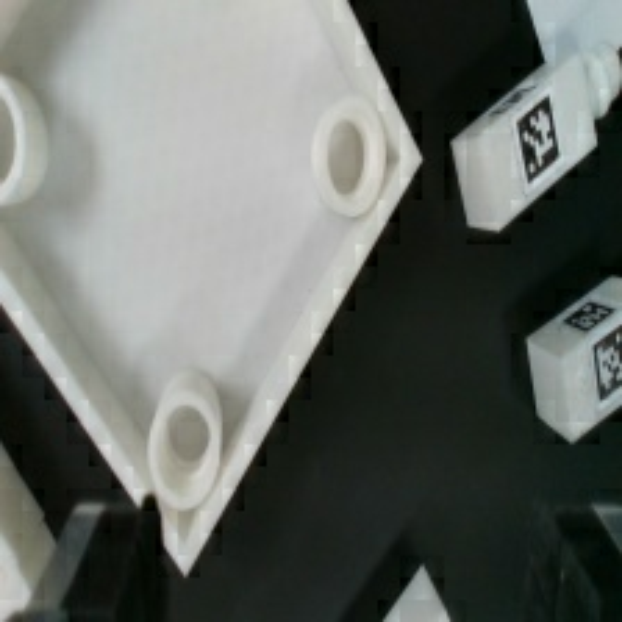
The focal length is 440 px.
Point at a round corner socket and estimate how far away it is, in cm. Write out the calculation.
Pixel: (348, 154)
Opposite edges: (312, 158), (384, 158)
Span in pixels = 384 - 312 = 72 px
True span ≈ 3.5 cm
Distance = focal length * true span / span in pixels = 440 * 3.5 / 72 = 21.4 cm
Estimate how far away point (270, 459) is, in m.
0.246
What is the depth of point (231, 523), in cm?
24.5
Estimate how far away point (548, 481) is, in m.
0.282
